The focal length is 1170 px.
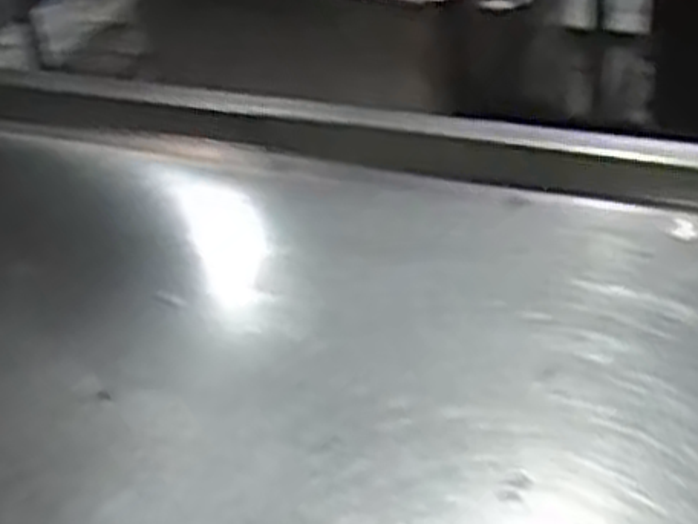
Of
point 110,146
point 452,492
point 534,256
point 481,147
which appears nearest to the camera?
point 452,492

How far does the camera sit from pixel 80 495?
31.88 inches

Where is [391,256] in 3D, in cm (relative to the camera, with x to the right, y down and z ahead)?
(3.8, -0.5, 104.6)

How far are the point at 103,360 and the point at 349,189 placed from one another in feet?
1.011

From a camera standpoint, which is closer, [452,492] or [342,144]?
[452,492]

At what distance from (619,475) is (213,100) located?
64.1 cm

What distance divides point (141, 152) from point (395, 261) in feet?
1.123

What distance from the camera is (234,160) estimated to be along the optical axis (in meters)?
1.164

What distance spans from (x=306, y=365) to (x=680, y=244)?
0.337 m

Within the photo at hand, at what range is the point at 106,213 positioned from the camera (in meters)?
1.210

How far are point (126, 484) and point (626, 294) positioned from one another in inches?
16.37

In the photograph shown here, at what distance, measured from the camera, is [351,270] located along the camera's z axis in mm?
1034

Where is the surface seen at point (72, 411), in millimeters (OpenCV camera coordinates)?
(-210, 113, 895)

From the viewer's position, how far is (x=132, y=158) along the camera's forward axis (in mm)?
1231

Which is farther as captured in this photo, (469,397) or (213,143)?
(213,143)

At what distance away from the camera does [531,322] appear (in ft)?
3.059

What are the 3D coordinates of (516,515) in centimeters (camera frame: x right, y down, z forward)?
(11.1, 16.7, 77.9)

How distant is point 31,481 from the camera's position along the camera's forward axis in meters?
0.829

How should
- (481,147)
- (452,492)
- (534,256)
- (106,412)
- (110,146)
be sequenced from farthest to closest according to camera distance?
(110,146)
(481,147)
(534,256)
(106,412)
(452,492)

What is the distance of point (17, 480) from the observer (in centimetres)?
83.1

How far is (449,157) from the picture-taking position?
1117 mm

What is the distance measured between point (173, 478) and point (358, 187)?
15.96 inches

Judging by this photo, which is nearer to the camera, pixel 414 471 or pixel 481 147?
pixel 414 471
